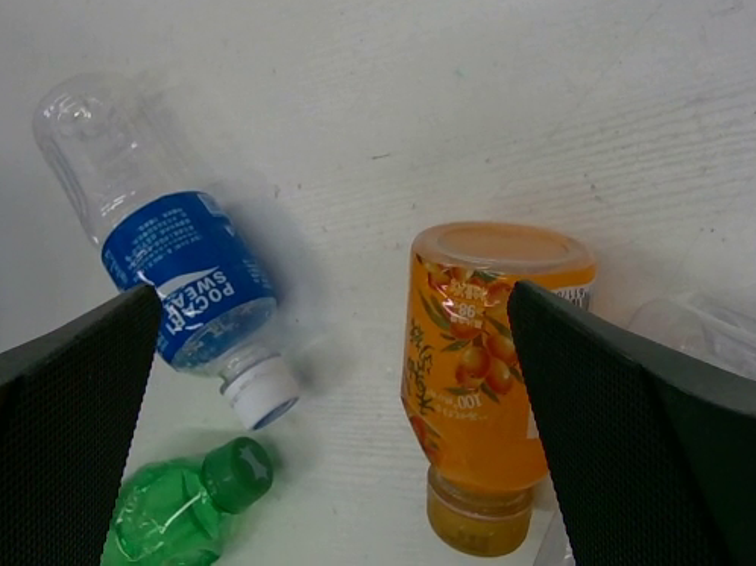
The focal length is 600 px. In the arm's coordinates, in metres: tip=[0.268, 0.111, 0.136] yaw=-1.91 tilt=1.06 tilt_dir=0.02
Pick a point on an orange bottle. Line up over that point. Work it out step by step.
Orange bottle: at (488, 369)
Spot straight below the gripper: (425, 277)
Offset right in the image ≈ 0.019 m
Offset up in the image ≈ -0.028 m
Image right, in the arm's axes = (cos(yaw), sin(yaw)) = (cos(-1.91), sin(-1.91)) = (-0.333, -0.943)
Image up, in the arm's axes = (-sin(yaw), cos(yaw)) = (0.943, -0.333)
Move = offset right × image right + offset up × image up = 0.019 × (-0.333, -0.943) + (-0.028) × (0.943, -0.333) = (-0.033, -0.009) m
New position = tip + move = (0.268, 0.111) + (-0.033, -0.009) = (0.235, 0.102) m
Distance to move = √((-0.033)² + (-0.009)²) = 0.034 m
Lined up to begin with (within 0.02 m)? 0.034 ≥ 0.02, so no
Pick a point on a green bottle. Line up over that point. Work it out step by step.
Green bottle: at (178, 512)
Spot straight below the gripper: (425, 277)
Offset right in the image ≈ -0.158 m
Offset up in the image ≈ -0.125 m
Image right, in the arm's axes = (cos(yaw), sin(yaw)) = (cos(-1.91), sin(-1.91)) = (-0.333, -0.943)
Image up, in the arm's axes = (-sin(yaw), cos(yaw)) = (0.943, -0.333)
Move = offset right × image right + offset up × image up = -0.158 × (-0.333, -0.943) + (-0.125) × (0.943, -0.333) = (-0.065, 0.191) m
New position = tip + move = (0.268, 0.111) + (-0.065, 0.191) = (0.203, 0.302) m
Distance to move = √((-0.065)² + 0.191²) = 0.202 m
Lined up to begin with (within 0.02 m)? 0.202 ≥ 0.02, so no
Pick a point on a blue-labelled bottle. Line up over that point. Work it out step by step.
Blue-labelled bottle: at (169, 264)
Spot straight below the gripper: (425, 277)
Offset right in the image ≈ -0.130 m
Offset up in the image ≈ 0.003 m
Image right, in the arm's axes = (cos(yaw), sin(yaw)) = (cos(-1.91), sin(-1.91)) = (-0.333, -0.943)
Image up, in the arm's axes = (-sin(yaw), cos(yaw)) = (0.943, -0.333)
Move = offset right × image right + offset up × image up = -0.130 × (-0.333, -0.943) + 0.003 × (0.943, -0.333) = (0.046, 0.122) m
New position = tip + move = (0.268, 0.111) + (0.046, 0.122) = (0.314, 0.233) m
Distance to move = √(0.046² + 0.122²) = 0.130 m
Lined up to begin with (within 0.02 m)? 0.130 ≥ 0.02, so no
